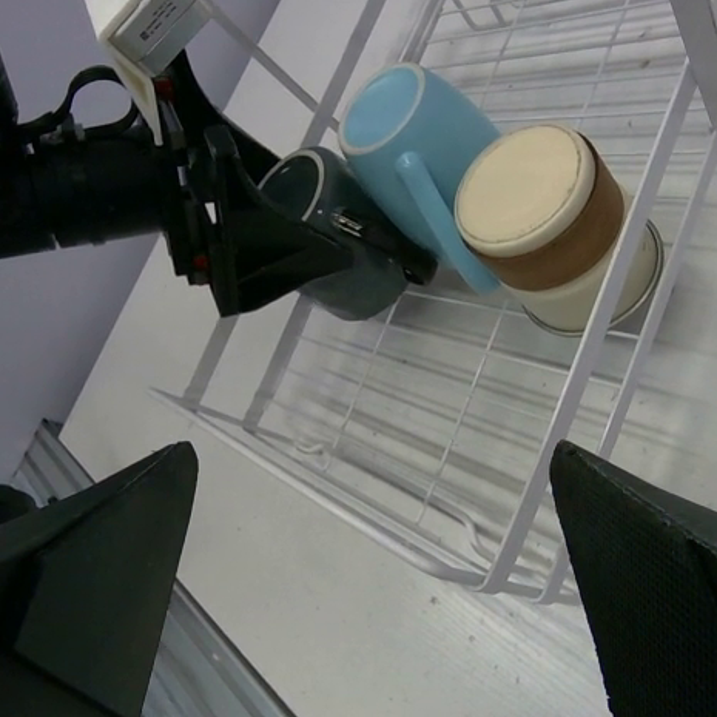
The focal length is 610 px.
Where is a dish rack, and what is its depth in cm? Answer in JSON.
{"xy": [417, 420], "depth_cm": 41.8}
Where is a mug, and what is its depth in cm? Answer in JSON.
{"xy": [310, 182], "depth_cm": 35.9}
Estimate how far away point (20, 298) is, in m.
0.73
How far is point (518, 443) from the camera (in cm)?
36.4
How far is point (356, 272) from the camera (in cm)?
37.5
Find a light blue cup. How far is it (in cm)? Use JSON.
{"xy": [414, 134], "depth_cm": 29.7}
